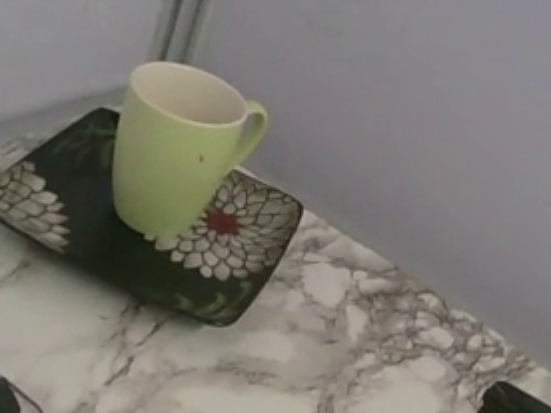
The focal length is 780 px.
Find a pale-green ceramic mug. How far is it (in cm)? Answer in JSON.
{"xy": [178, 148], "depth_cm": 51.0}
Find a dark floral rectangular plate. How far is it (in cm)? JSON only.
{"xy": [48, 196], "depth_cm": 56.0}
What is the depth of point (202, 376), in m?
0.49
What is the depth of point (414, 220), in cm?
73.4
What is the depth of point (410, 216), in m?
0.73
